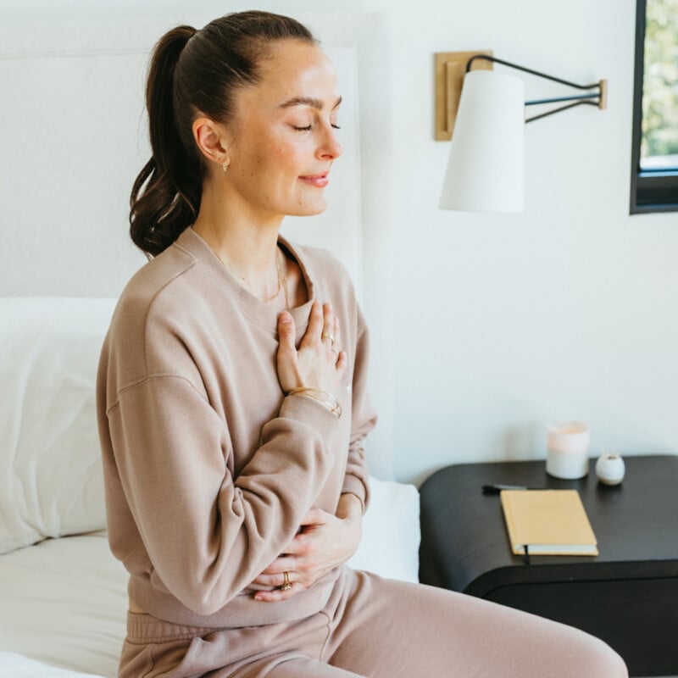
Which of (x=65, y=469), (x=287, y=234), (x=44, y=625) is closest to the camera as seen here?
(x=44, y=625)

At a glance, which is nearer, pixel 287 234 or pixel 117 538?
pixel 117 538

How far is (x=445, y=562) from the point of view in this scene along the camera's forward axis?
1559 mm

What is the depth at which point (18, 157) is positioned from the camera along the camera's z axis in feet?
5.72

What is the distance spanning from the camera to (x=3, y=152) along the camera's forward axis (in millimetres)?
1743

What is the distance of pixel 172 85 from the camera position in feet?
3.67

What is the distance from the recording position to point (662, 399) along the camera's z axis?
6.22 feet

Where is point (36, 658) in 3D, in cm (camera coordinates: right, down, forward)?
(-43, 45, 118)

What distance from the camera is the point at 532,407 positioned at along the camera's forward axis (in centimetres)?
190

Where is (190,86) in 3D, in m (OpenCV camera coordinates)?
(-0.19, -0.32, 1.07)

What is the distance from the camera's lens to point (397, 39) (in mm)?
1707

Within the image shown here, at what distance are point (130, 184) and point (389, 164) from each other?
544mm

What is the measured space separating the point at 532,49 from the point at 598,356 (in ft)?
2.22

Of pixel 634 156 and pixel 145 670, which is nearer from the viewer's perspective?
pixel 145 670

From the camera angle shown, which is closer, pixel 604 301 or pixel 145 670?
pixel 145 670

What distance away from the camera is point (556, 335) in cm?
185

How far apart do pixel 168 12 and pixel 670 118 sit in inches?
44.4

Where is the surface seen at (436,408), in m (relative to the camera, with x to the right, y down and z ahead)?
(0.22, 0.16, 1.90)

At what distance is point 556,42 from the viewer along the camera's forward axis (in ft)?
5.57

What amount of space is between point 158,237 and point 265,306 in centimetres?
20

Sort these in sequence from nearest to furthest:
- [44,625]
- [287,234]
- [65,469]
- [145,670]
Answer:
[145,670], [44,625], [65,469], [287,234]

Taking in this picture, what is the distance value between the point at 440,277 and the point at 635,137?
1.62ft

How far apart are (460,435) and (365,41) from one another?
34.7 inches
